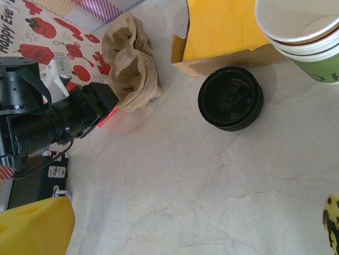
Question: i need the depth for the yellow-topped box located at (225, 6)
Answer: 40.9 cm

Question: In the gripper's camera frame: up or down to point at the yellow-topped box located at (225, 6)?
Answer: up

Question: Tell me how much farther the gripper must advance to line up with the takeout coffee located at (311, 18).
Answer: 23.7 cm

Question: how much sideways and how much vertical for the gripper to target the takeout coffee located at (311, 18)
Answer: right: 13.3 cm; up: 4.6 cm

